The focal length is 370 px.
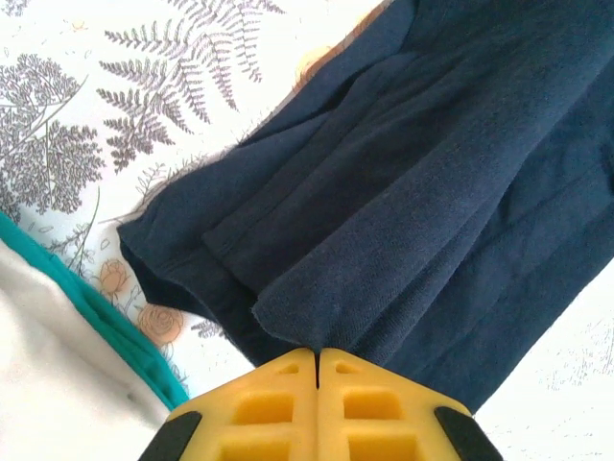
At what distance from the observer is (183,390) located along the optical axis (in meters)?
0.206

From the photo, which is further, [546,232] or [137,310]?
[137,310]

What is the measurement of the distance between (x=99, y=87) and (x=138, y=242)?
10.4 centimetres

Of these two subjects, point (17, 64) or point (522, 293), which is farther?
point (17, 64)

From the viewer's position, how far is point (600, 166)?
19.9 cm

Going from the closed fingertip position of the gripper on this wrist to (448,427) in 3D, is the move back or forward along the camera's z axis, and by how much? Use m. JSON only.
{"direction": "back", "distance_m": 0.035}

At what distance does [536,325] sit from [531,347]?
0.48 inches

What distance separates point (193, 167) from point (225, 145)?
0.024 meters

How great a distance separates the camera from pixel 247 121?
223 mm

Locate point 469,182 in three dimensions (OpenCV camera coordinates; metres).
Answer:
(0.058, -0.018, 0.136)

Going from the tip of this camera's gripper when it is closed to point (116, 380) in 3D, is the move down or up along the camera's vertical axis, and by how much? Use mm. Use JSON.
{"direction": "down", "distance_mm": 39}

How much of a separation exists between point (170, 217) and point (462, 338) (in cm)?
17.1

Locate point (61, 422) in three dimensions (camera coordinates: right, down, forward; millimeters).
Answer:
(-106, 82, 158)

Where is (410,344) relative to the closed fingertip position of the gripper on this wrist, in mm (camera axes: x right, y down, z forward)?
(49, 24, 97)

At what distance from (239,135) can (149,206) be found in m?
0.067

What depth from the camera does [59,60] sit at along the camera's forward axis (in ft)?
0.764

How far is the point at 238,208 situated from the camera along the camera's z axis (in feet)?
0.675

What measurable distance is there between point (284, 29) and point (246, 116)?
5.9 centimetres

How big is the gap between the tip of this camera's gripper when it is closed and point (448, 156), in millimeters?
91

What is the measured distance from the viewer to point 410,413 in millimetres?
63

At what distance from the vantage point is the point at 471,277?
19.1cm

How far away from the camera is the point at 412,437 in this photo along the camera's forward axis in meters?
0.058

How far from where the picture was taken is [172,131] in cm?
22.5

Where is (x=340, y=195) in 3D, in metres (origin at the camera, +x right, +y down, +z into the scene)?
(0.015, -0.018, 0.185)
